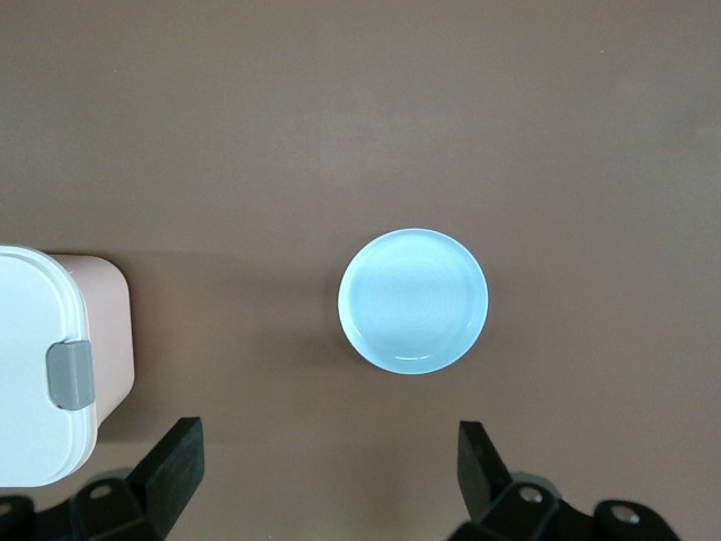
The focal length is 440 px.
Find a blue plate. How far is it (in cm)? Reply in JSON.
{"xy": [412, 301], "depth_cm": 54.9}
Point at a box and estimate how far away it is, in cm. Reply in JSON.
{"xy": [45, 372], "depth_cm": 40.0}
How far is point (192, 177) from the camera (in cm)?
52.4
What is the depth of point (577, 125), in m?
0.52
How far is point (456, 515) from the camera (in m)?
0.60
